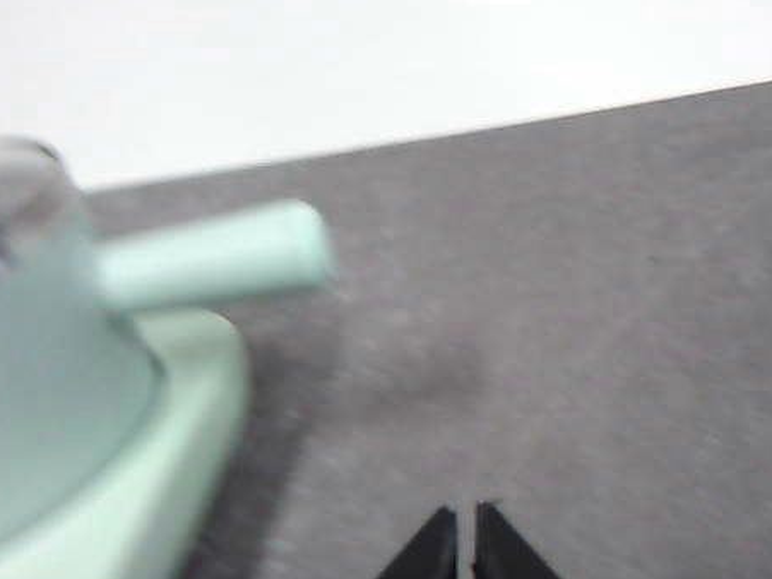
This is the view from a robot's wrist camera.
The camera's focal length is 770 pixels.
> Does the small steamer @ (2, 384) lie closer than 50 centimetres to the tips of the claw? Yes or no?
yes
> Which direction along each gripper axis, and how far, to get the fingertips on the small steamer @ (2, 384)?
left by 14.3 centimetres / down by 2.6 centimetres / forward by 11.6 centimetres
